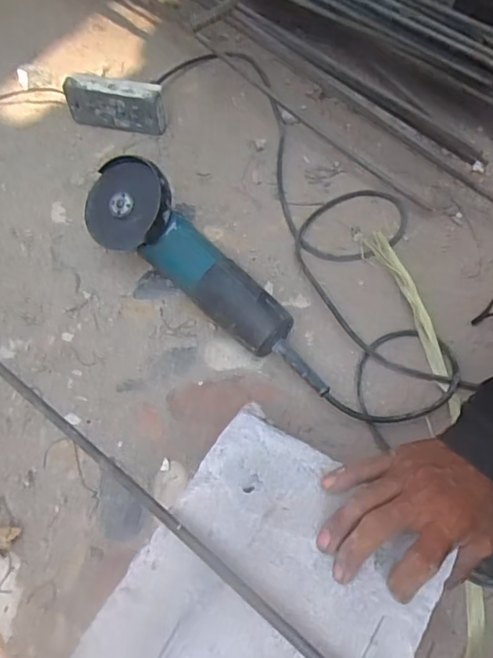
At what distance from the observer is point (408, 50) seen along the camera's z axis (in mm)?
673

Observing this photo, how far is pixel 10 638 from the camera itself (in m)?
0.47

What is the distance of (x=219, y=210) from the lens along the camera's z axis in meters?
0.67

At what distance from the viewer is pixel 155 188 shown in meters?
0.56

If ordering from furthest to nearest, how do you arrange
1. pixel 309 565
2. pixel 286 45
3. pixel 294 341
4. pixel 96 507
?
1. pixel 286 45
2. pixel 294 341
3. pixel 96 507
4. pixel 309 565

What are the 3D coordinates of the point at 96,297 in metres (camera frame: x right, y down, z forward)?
(-0.178, -0.037, 0.626)

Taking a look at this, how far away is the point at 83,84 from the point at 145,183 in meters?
0.25

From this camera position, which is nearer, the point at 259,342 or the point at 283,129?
the point at 259,342

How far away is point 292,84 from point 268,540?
0.64 meters

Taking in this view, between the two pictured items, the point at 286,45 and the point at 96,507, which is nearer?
the point at 96,507

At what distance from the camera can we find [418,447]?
16.30 inches

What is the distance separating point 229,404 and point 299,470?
0.496ft

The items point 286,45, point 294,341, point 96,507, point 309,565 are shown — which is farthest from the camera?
point 286,45

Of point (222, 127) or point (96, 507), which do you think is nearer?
point (96, 507)

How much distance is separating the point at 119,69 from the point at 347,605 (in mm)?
796

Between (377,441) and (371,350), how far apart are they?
0.10m

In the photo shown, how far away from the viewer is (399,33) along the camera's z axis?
665 millimetres

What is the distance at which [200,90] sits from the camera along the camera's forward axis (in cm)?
77.7

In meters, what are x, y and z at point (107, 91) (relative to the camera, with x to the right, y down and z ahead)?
(-0.188, -0.322, 0.707)

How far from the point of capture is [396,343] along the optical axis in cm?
56.8

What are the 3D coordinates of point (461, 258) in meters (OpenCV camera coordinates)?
(0.255, -0.084, 0.615)

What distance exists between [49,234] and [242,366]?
314 mm

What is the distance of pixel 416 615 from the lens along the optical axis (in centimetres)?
37.2
